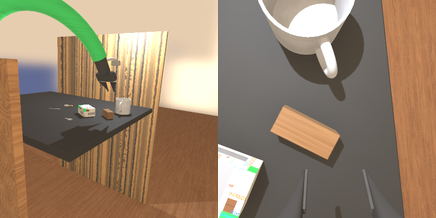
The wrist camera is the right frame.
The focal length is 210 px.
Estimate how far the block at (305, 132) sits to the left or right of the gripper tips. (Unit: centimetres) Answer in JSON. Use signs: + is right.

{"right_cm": -2.4}

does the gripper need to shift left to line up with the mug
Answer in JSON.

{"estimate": true}

